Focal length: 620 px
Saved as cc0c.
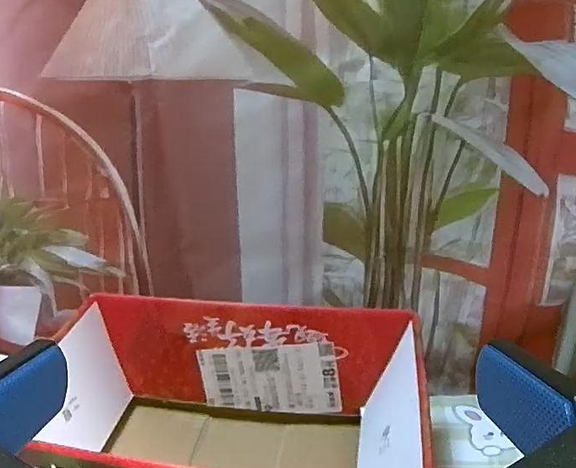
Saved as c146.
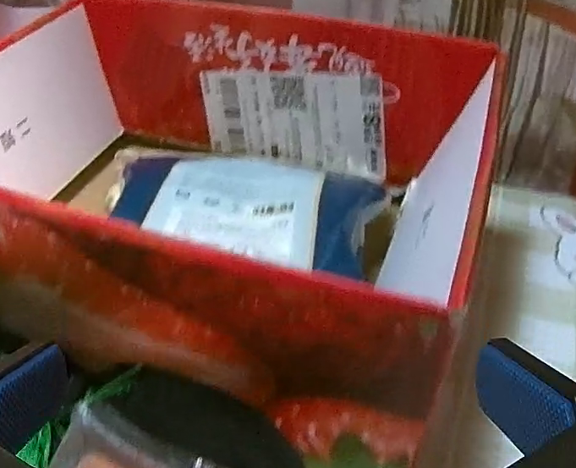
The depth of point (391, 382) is 213 millimetres.
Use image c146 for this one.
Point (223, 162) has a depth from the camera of 385 millimetres.
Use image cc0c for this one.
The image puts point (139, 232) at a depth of 708 millimetres.
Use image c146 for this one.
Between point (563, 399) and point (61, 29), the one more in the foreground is point (563, 399).
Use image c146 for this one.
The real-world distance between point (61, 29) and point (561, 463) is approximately 430 millimetres.
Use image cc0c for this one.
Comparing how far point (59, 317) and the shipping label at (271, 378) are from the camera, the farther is point (59, 317).
